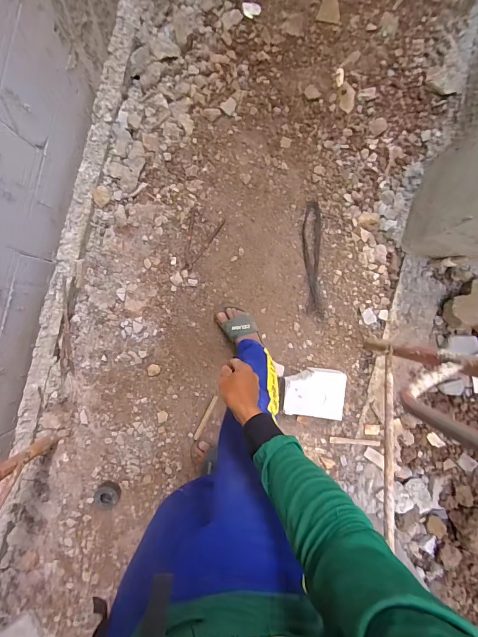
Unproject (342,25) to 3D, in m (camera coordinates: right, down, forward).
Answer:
(0.365, -1.035, 1.217)

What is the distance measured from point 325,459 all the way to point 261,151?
1.14 m

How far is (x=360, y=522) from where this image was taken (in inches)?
14.71

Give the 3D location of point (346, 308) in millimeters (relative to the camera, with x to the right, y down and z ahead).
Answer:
(389, -36, 1251)

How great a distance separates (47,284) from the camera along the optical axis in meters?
1.21

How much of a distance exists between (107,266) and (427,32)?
140.3 cm

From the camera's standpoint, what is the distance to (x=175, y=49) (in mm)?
1229

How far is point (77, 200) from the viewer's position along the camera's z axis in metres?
1.22

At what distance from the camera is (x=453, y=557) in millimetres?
1157

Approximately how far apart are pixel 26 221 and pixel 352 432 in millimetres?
1266

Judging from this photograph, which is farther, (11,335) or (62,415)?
(62,415)

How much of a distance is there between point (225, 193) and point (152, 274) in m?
0.39

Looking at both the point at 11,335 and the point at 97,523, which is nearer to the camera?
the point at 11,335

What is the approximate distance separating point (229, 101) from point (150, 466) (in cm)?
136.4

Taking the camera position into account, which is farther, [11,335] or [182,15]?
[182,15]

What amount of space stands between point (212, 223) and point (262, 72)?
1.867 feet

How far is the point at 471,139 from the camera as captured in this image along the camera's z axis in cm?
91.4

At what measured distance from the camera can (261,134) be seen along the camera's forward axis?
1249 mm

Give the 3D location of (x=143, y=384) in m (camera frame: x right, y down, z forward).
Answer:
(-0.354, 0.244, 1.275)

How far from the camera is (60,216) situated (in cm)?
118.0

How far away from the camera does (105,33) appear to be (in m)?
1.16
